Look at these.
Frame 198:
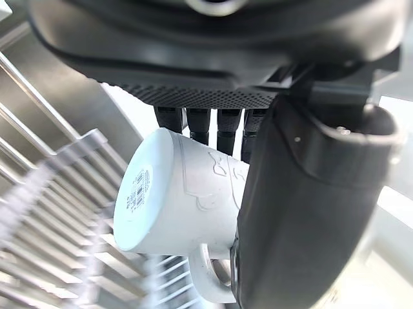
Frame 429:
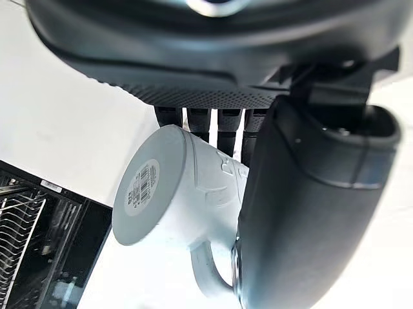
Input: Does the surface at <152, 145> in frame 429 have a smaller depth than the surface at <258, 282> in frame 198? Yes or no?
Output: no
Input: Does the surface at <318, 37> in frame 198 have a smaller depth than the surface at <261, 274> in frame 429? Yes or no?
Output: yes
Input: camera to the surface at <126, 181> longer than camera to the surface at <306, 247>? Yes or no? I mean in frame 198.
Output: yes
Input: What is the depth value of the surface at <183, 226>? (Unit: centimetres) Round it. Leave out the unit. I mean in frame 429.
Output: 9
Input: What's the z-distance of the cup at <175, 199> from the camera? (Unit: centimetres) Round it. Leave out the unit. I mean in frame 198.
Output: 8
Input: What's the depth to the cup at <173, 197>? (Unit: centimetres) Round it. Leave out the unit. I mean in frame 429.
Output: 8
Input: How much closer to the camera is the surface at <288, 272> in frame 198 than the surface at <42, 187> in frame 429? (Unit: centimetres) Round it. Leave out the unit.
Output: 51
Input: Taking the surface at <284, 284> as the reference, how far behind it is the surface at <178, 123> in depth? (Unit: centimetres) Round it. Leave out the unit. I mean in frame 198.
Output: 6
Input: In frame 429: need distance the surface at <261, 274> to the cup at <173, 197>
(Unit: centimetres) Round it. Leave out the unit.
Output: 4
